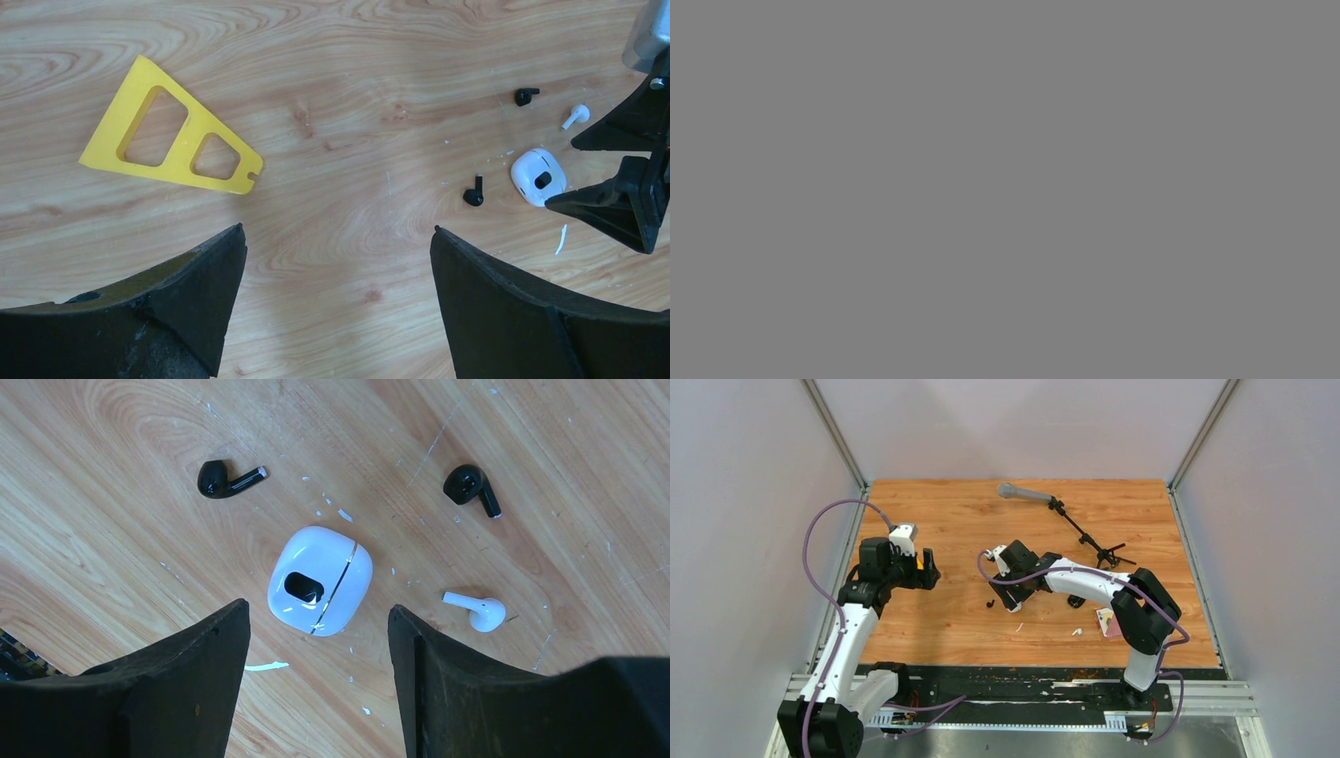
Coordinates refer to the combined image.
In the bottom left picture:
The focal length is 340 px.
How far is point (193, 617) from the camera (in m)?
0.20
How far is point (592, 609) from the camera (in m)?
0.18
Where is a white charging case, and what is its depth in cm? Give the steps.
Position in the image: (319, 580)
Edge pixels: (296, 629), (341, 535)
Apparent size = sqrt((341 - 296)**2 + (629 - 535)**2) = 104 px
Real size ~ 5.2 cm
Depth = focal length * real size / apparent size = 340 * 5.2 / 104 = 17.0 cm
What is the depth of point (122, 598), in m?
0.20
